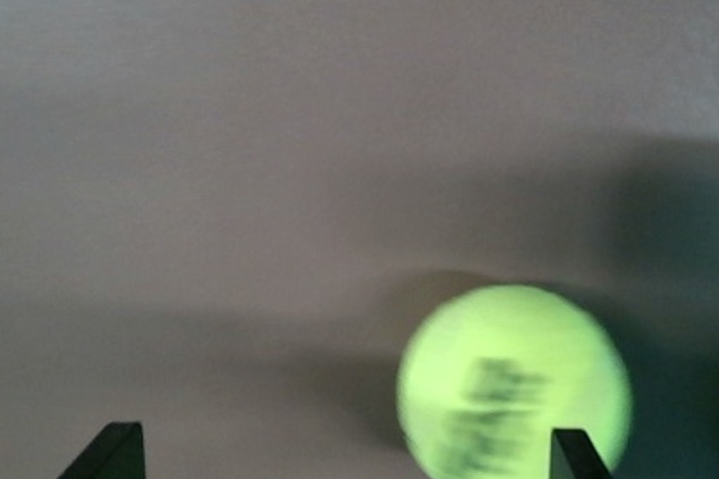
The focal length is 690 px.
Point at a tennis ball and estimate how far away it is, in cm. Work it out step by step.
Location: (510, 363)
Endpoints: (417, 461), (606, 332)
Size in the image = sqrt((606 - 417)^2 + (461 - 332)^2) = 229 px
True size: about 7.2 cm
Distance from the camera = focal length * true size / size in the image = 690 * 7.2 / 229 = 21.7 cm
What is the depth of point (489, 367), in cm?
20.4
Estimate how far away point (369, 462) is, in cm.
25.1
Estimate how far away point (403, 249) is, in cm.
24.4
